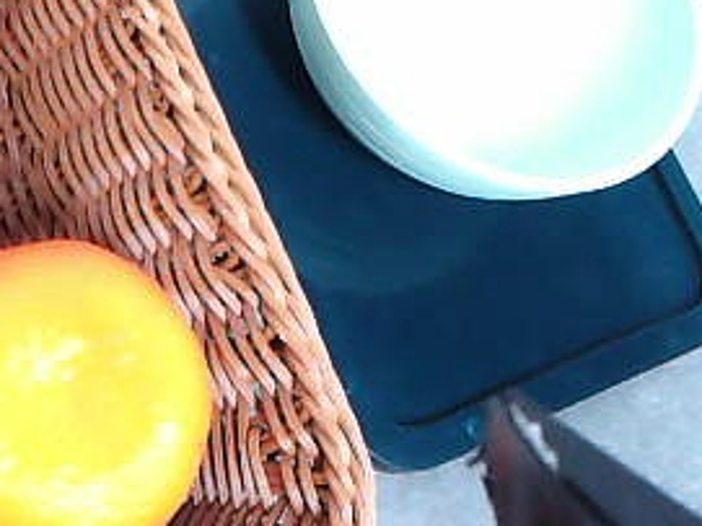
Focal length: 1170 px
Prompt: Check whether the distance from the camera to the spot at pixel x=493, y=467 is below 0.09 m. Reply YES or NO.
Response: NO

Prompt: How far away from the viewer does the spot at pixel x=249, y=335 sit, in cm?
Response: ~29.8 cm

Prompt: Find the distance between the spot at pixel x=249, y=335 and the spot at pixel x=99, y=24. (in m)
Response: ~0.093 m

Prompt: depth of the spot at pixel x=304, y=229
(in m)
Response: ~0.375 m

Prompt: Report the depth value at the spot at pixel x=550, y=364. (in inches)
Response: ~15.8 in

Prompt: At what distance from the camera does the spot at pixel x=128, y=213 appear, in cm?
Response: ~31.3 cm

